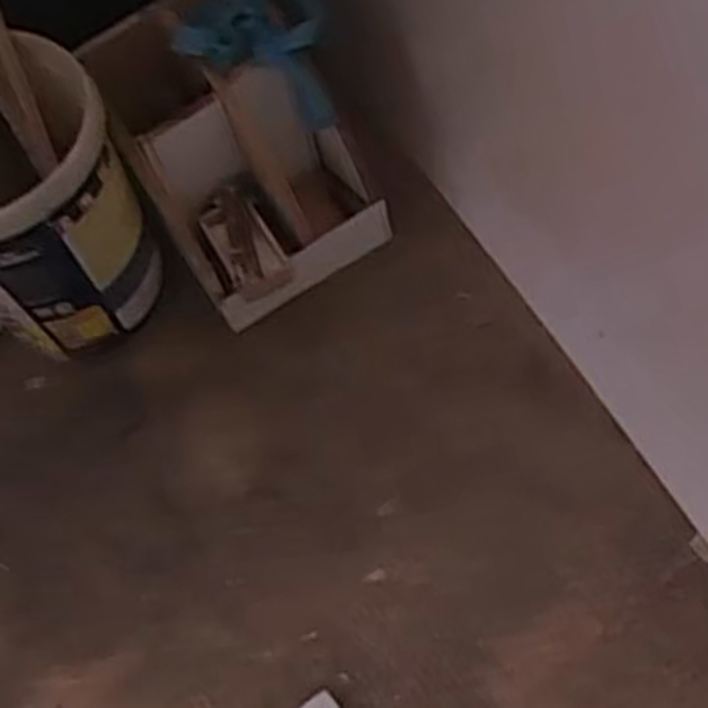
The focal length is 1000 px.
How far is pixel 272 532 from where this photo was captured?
1.327 m

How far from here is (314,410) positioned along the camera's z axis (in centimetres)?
137.6

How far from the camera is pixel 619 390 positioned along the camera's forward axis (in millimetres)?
1348

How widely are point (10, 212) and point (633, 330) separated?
0.754 metres

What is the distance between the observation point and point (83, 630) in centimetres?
130.0

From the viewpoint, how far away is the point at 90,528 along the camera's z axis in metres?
1.364

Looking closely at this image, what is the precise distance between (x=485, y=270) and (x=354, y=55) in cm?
35.3

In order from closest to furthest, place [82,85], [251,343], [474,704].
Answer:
[474,704] → [82,85] → [251,343]

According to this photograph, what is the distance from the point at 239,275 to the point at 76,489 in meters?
0.372

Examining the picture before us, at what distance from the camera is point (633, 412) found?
1.343 m

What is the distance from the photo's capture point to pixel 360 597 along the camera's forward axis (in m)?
1.271

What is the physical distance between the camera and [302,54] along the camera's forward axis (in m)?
1.352

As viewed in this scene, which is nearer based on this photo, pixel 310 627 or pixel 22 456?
pixel 310 627

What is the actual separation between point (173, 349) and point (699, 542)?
2.540 feet

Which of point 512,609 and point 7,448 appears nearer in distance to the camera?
point 512,609

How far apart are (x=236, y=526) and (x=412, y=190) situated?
21.60 inches

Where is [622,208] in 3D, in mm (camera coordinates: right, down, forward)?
(315, -170, 1176)

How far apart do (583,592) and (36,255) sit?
80.8cm

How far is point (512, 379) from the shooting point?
137.4 centimetres

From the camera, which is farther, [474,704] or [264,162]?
[264,162]

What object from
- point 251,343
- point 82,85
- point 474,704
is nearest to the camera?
point 474,704

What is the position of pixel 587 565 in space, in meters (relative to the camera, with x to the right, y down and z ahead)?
(0.298, 0.270, 1.239)

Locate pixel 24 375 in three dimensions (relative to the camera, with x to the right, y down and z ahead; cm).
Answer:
(-47.3, 3.4, 146.1)
